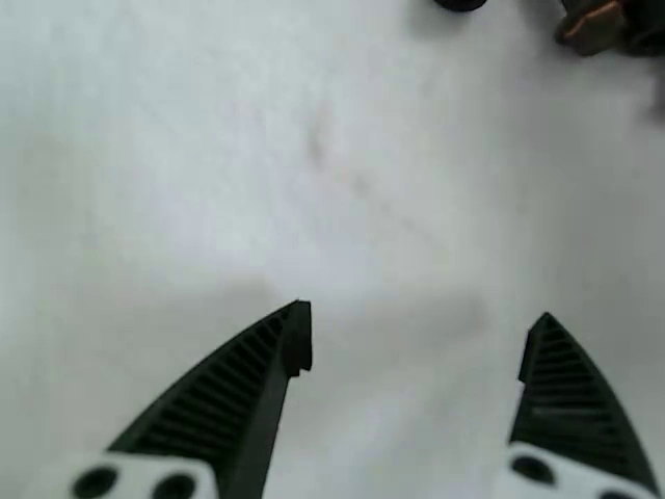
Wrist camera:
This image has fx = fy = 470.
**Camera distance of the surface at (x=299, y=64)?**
about 14.7 centimeters

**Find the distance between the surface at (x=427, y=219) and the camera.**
about 13.9 centimeters

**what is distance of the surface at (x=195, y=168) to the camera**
about 14.5 centimeters

